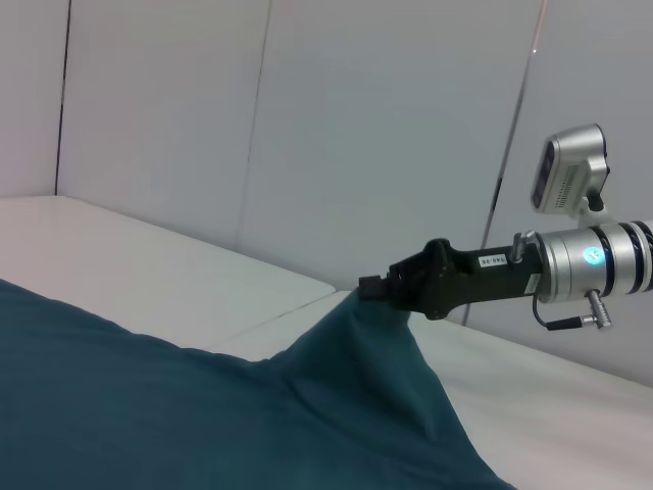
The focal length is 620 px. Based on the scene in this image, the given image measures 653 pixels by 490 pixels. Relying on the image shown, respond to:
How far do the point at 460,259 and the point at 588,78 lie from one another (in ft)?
1.14

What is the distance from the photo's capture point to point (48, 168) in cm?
111.9

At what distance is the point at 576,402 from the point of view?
65.7cm

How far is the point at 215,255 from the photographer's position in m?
0.96

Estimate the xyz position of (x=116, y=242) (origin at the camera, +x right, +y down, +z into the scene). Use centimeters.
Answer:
(-30.1, -1.0, 92.7)

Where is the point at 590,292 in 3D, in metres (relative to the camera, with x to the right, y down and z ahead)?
(0.228, 0.037, 0.530)

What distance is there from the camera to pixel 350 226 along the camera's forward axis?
906mm

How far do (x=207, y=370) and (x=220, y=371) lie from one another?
12 millimetres

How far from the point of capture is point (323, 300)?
2.767 feet

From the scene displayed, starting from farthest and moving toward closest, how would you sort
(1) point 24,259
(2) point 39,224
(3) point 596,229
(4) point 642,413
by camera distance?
(2) point 39,224 > (1) point 24,259 > (4) point 642,413 > (3) point 596,229

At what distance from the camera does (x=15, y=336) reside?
1.874ft

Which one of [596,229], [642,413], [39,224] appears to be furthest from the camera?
[39,224]

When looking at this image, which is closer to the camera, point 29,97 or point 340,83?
point 340,83

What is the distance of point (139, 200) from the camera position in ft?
3.53

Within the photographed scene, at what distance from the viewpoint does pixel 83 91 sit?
109.0 centimetres

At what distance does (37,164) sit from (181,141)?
0.28 m

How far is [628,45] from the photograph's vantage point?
70.9 cm

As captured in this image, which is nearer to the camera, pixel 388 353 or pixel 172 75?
pixel 388 353

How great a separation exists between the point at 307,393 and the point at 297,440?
0.07 meters

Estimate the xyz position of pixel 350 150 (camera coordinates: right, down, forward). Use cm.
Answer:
(4.4, -14.1, 88.7)

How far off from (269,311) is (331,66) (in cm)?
36.4

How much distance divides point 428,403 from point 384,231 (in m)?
0.39

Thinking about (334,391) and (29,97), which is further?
(29,97)
